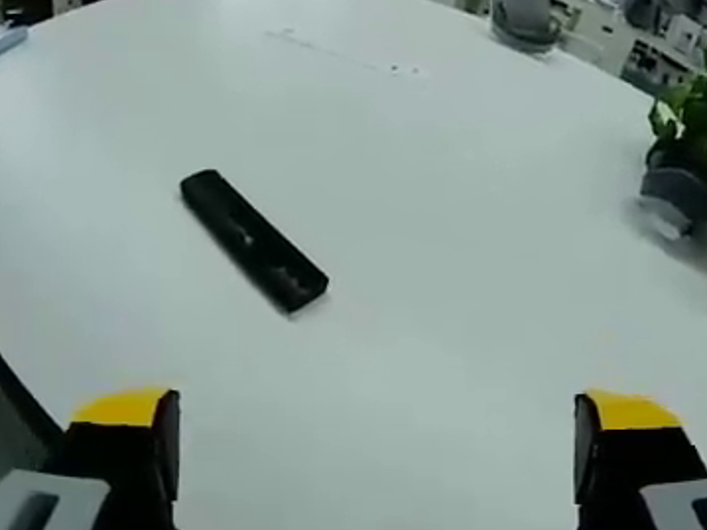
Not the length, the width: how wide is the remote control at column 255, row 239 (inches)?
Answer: 1.6 in
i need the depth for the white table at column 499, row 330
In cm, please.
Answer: 29.3 cm
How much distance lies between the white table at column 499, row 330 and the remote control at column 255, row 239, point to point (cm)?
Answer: 19.3 cm
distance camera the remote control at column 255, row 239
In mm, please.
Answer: 294 mm
